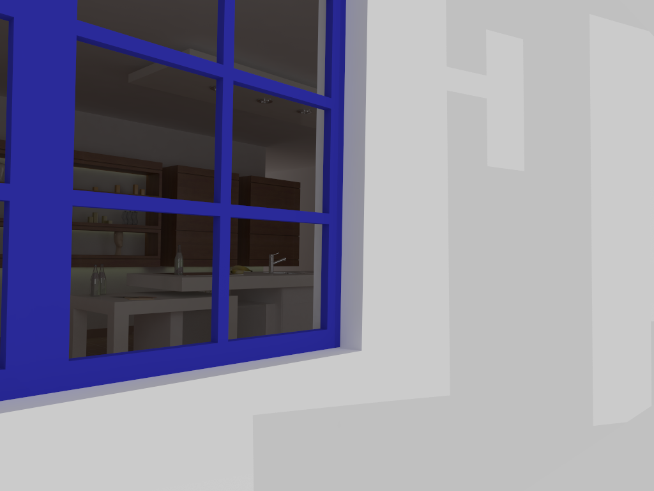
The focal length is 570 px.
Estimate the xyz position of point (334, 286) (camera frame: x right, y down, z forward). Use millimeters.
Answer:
(24, 119, 1668)

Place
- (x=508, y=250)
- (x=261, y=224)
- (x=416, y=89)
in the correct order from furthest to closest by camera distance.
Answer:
(x=261, y=224)
(x=508, y=250)
(x=416, y=89)

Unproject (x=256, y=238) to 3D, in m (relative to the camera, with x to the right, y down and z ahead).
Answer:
(-0.94, -0.10, 7.54)

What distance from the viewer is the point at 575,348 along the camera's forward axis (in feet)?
9.25

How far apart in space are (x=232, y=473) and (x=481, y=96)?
158 cm

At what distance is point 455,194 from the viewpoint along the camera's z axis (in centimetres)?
200

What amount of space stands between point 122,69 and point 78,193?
406 cm

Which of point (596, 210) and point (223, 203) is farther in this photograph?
point (596, 210)

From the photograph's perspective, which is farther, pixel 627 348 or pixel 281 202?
pixel 281 202

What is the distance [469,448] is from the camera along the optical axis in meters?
2.07

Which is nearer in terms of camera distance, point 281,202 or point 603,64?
point 603,64

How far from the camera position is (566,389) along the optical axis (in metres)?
2.74

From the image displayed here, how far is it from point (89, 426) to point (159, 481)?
0.21 meters

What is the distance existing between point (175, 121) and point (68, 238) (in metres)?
5.81

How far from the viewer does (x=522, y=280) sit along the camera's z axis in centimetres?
239

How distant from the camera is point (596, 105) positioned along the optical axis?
9.94 feet

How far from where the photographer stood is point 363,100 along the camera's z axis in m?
1.64

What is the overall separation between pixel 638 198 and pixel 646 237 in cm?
31

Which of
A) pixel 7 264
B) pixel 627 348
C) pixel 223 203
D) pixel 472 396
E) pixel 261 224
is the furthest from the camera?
pixel 261 224

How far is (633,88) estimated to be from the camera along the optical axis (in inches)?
138

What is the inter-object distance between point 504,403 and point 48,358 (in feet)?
5.82

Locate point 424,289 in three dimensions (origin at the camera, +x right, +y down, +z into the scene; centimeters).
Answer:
(32, 14, 186)

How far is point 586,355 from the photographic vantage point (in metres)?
2.94
